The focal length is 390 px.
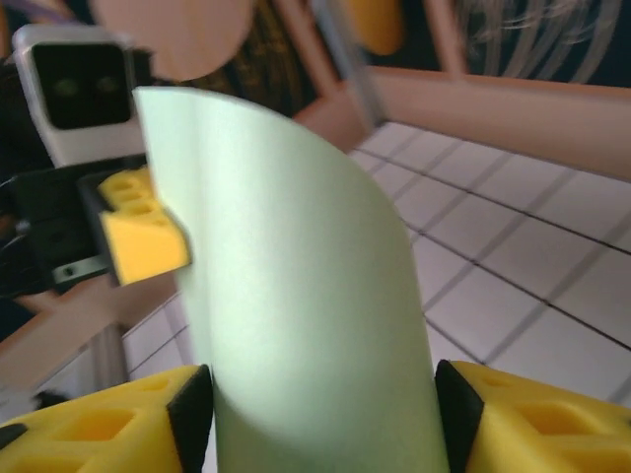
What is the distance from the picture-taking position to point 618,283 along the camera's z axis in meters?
0.404

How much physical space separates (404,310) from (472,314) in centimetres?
41.7

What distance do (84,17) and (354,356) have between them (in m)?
0.732

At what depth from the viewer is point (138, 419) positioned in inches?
2.60

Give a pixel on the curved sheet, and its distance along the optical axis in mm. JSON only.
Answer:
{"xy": [296, 296], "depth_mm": 73}

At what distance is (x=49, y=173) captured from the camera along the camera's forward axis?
0.630 feet

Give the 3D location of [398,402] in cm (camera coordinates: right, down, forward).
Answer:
(1.6, 3.1, 7.3)

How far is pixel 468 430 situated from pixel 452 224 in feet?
1.710

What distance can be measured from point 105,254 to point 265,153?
0.138 metres

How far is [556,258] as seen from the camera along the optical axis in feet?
1.491

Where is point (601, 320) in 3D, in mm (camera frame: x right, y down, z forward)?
(288, 80, 386)

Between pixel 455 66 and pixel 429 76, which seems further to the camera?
pixel 429 76

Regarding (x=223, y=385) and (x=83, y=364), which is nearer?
(x=223, y=385)

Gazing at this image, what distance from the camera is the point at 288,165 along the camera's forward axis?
0.077 metres

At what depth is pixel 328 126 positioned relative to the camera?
0.862m

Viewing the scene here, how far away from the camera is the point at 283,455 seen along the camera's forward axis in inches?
2.79

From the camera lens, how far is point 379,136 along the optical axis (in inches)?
32.34

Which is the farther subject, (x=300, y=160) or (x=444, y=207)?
(x=444, y=207)
